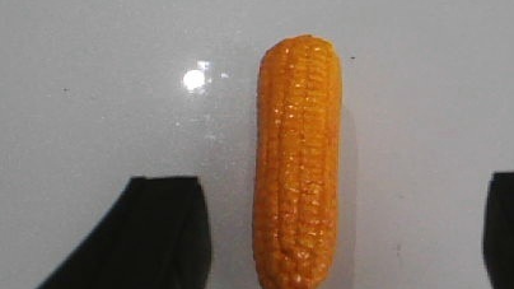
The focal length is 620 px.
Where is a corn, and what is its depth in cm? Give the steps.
Pixel: (300, 73)
Opposite edges: (255, 174), (335, 176)
Apparent size = sqrt((335 - 255)^2 + (176 - 174)^2) = 80 px
Physical size ≈ 3.7 cm
Distance = focal length * physical size / apparent size = 620 * 3.7 / 80 = 28.7 cm
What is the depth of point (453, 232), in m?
0.311
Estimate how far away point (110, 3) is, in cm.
38.4
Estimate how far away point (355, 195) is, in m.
0.321
